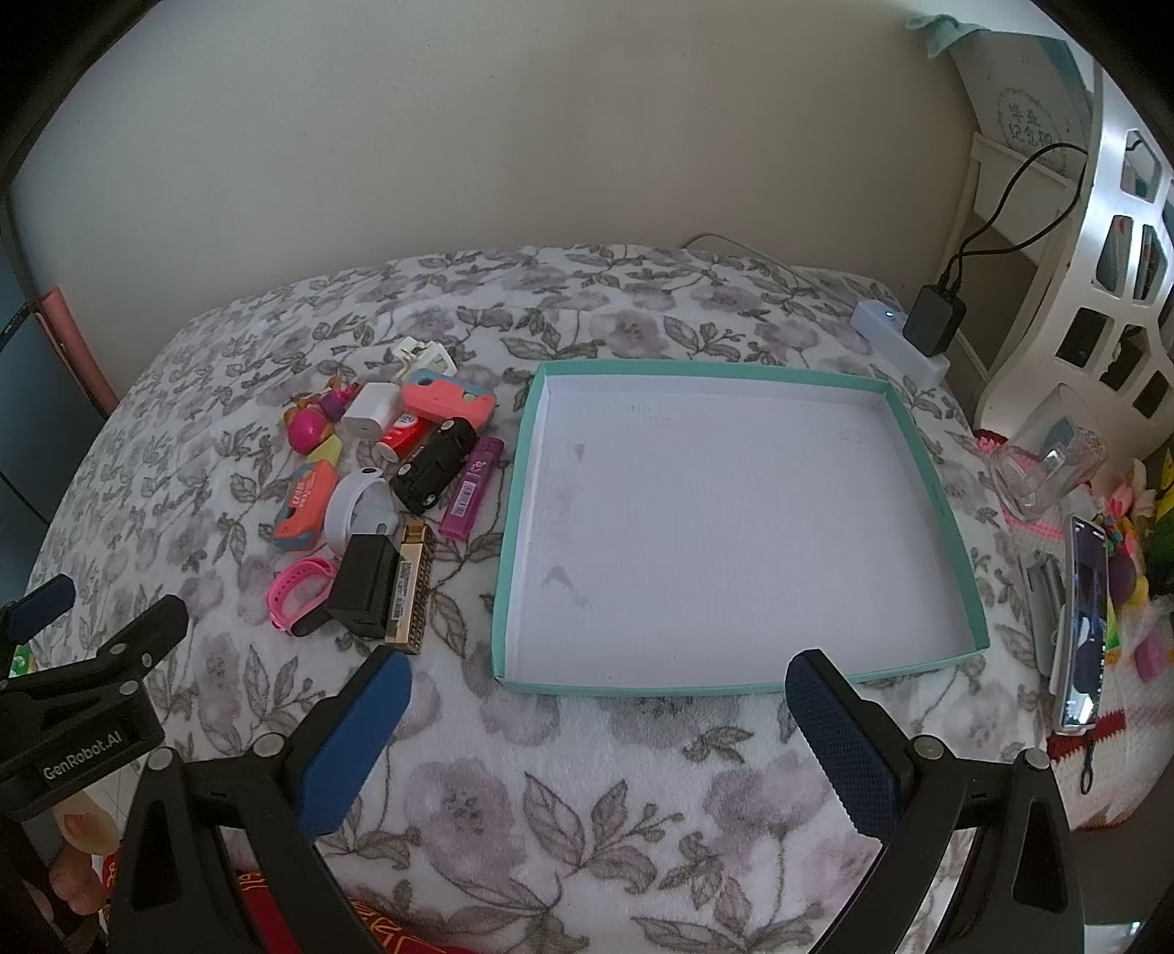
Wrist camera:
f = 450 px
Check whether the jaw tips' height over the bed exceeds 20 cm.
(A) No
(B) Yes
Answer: (A)
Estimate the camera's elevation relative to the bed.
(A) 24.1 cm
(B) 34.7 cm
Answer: (A)
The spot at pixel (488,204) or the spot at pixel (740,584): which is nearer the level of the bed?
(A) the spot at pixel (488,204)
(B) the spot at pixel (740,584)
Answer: (B)
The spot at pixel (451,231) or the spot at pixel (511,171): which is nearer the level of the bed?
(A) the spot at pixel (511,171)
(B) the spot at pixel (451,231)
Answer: (B)
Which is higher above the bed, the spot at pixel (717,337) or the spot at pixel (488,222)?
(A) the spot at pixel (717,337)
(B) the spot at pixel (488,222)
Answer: (B)
